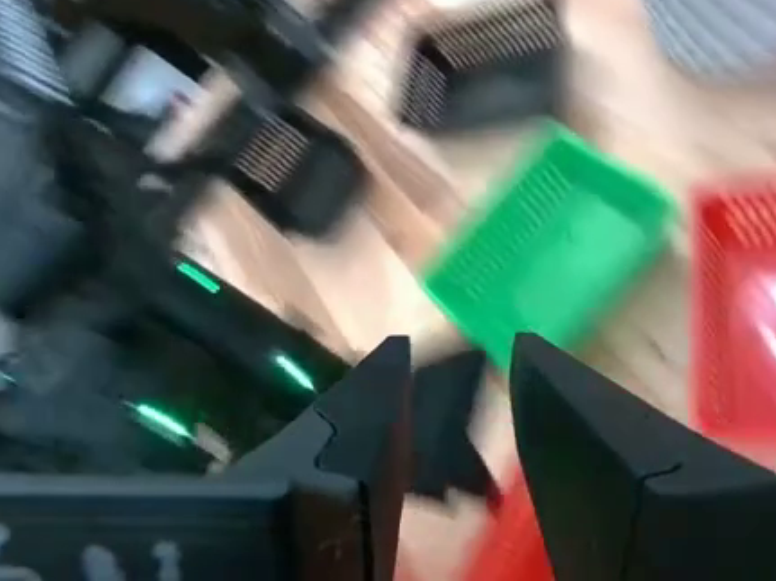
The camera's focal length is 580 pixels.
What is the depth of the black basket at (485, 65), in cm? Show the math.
Physical size ≈ 15.7 cm
Opposite edges: (407, 72), (563, 50)
Size in pixels = sqrt((563 - 407)^2 + (72 - 50)^2) = 158 px
Distance = focal length * physical size / size in pixels = 580 * 15.7 / 158 = 57.6 cm
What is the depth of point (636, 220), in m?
0.418
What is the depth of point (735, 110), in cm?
42.4
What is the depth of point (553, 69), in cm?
48.7
